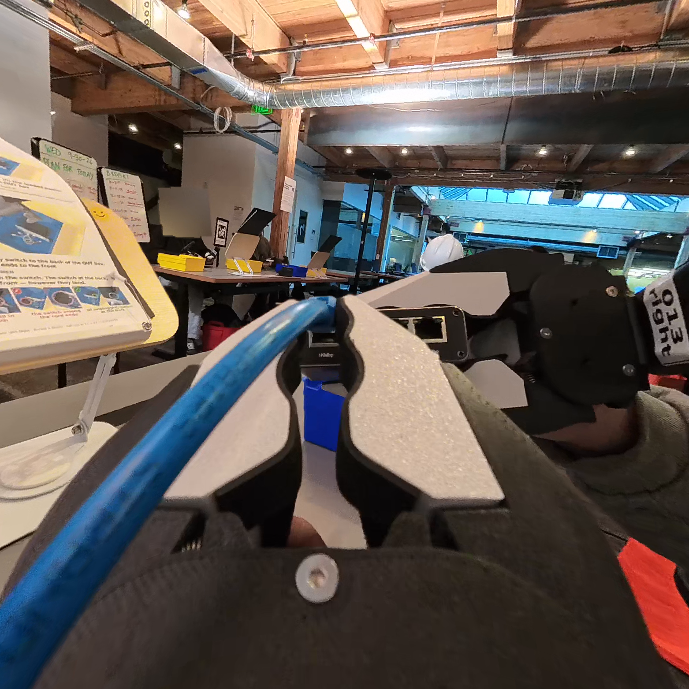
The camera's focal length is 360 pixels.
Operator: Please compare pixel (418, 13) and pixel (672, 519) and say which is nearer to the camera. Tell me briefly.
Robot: Pixel (672, 519) is the nearer one.
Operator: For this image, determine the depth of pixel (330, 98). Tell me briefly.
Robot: That's 3.87m.
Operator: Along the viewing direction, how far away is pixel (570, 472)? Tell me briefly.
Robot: Around 0.27m.
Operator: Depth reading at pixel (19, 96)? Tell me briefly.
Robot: I'd say 3.31m.
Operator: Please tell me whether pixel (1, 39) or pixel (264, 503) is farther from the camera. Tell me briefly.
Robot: My answer is pixel (1, 39).
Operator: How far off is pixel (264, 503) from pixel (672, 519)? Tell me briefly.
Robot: The distance is about 0.31m.
